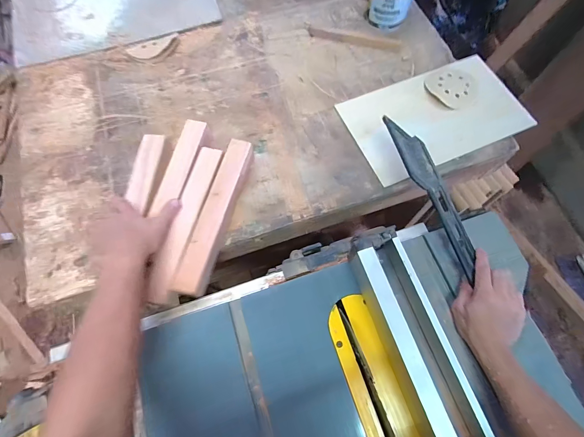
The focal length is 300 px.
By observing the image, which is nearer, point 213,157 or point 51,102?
point 213,157

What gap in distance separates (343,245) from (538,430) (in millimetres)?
341

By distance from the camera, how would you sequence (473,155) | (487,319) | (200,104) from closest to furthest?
(487,319), (473,155), (200,104)

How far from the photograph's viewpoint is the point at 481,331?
41.4cm

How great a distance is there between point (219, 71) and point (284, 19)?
24.4cm

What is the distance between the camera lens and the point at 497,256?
0.53 meters

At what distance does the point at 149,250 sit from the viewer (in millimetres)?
461

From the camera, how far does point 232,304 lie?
49.0 cm

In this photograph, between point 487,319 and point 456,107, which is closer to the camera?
point 487,319

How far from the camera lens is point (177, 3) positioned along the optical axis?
81.6 centimetres

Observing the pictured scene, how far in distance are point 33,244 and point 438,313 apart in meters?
0.73

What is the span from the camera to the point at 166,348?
44.2cm

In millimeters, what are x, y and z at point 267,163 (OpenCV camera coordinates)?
(-47, -111, 615)

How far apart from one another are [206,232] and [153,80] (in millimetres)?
433

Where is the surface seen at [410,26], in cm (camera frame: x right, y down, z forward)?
(31.7, -50.5, 79.2)

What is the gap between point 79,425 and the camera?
0.892 ft

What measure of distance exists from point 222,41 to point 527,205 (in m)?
1.70

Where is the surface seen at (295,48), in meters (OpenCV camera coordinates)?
(0.013, -0.417, 0.751)

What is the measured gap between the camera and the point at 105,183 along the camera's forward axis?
1.996ft

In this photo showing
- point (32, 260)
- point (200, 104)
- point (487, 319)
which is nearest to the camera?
point (487, 319)

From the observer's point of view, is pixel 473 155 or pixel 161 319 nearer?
pixel 161 319

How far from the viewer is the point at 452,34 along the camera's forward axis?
2.15 m

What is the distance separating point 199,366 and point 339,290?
0.25m
